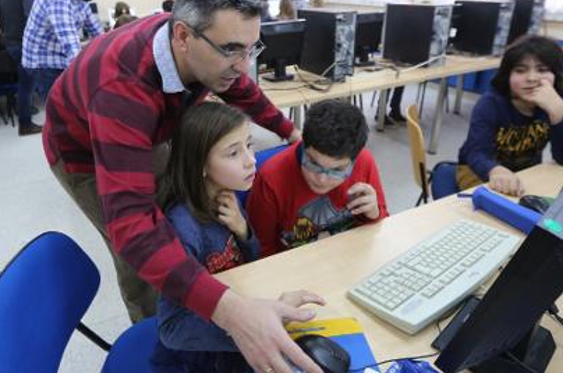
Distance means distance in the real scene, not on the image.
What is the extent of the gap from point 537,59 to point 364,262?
1.12 m

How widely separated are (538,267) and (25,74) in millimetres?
4425

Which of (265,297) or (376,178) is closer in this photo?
(265,297)

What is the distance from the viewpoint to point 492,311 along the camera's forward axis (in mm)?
565

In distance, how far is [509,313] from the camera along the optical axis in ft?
1.85

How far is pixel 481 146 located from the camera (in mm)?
1680

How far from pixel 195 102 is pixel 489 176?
104 cm

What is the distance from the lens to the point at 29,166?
3.28 meters

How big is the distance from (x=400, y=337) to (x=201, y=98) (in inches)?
29.5

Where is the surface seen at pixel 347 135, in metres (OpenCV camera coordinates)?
(0.18, -0.15, 1.13)

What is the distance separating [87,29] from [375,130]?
9.78 feet

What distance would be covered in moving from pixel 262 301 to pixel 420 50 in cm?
323

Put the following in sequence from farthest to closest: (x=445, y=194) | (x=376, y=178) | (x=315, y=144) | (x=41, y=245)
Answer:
(x=445, y=194)
(x=376, y=178)
(x=315, y=144)
(x=41, y=245)

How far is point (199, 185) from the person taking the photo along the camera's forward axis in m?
0.99

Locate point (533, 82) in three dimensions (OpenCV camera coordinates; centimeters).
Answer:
(93, -39, 152)

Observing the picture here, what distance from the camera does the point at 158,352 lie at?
99 centimetres

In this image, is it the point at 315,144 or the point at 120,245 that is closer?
the point at 120,245

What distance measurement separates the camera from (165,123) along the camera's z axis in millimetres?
1015

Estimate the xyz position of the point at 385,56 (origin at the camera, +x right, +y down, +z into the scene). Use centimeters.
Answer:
(95, -120, 364)

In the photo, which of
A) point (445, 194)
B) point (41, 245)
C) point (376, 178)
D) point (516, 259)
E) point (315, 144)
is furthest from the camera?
point (445, 194)

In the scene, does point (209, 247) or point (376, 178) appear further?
point (376, 178)

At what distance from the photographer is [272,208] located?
50.0 inches

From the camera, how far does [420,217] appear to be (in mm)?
1201
